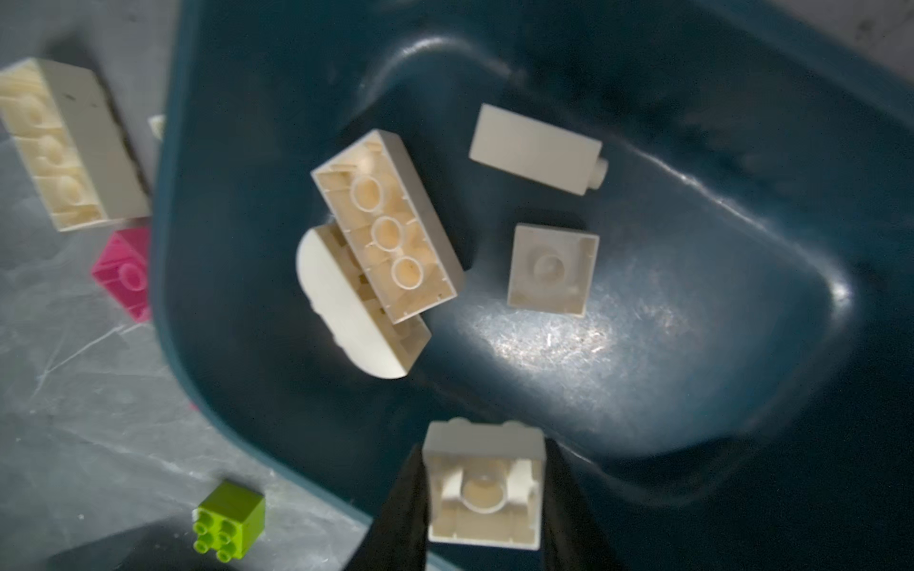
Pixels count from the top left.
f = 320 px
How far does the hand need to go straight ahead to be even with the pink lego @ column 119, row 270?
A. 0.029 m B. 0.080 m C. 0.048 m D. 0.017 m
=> B
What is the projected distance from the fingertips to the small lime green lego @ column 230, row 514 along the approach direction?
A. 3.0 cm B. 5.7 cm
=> B
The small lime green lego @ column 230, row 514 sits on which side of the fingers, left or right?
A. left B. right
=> A
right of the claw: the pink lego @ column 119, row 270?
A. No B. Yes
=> A
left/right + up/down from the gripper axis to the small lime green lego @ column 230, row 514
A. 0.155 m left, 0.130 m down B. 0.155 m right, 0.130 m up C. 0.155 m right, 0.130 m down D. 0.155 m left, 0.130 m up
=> A
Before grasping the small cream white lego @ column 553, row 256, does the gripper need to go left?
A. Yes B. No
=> B
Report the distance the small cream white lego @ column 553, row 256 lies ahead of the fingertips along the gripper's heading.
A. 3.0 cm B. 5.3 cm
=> B
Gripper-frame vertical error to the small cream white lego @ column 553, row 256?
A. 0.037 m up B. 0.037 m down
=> A
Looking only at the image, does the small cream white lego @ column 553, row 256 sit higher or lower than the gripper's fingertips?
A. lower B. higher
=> B
